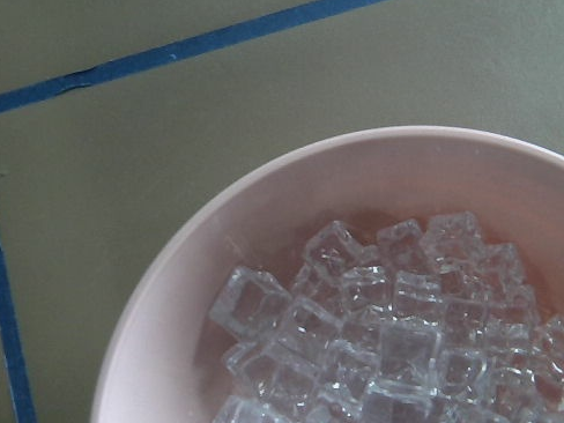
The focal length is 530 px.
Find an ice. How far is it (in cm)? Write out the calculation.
Pixel: (251, 303)
Endpoints: (232, 333), (270, 274)
Apparent size = sqrt((270 - 232)^2 + (333 - 274)^2) = 70 px
Physical size: about 2.9 cm
Distance from the camera = focal length * physical size / apparent size = 530 * 2.9 / 70 = 22.0 cm
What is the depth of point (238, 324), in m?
0.219
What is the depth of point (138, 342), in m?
0.177
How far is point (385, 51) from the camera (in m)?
0.273
